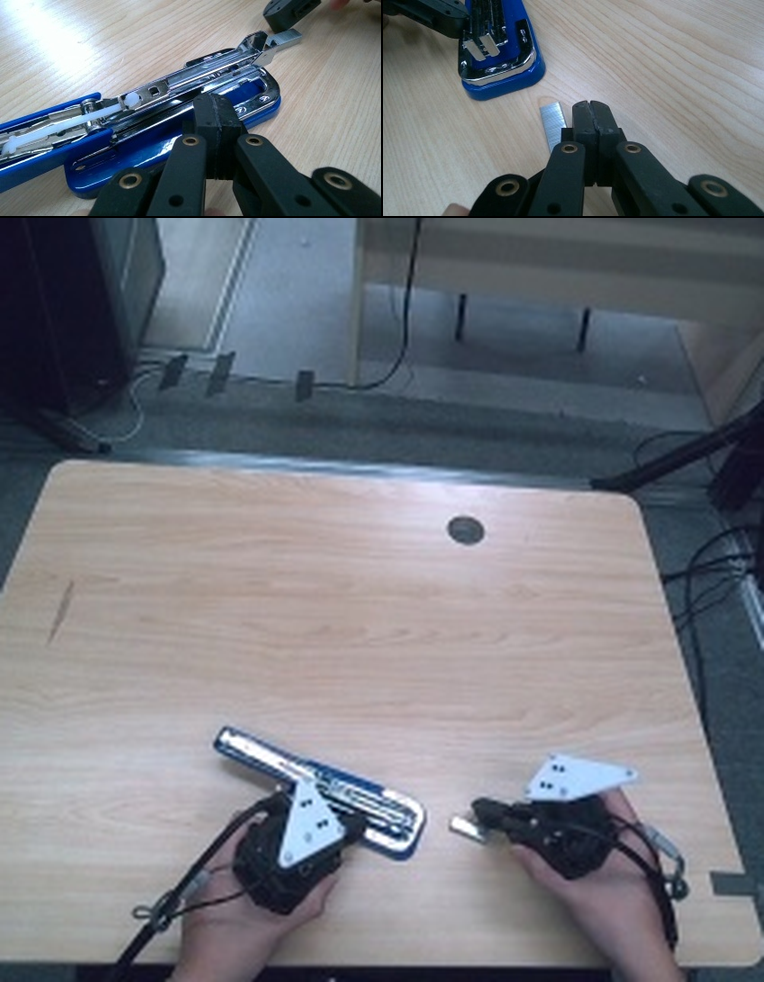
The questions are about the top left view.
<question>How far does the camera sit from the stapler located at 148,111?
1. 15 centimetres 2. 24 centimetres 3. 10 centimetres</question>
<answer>3</answer>
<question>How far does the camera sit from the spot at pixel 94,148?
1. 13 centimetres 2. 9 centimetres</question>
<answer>2</answer>
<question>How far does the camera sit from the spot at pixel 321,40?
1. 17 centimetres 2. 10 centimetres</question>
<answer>1</answer>
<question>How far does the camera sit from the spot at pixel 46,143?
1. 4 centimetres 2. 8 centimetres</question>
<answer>2</answer>
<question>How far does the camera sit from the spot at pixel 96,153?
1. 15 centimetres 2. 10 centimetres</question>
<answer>2</answer>
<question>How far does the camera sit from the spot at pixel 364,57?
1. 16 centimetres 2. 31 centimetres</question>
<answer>1</answer>
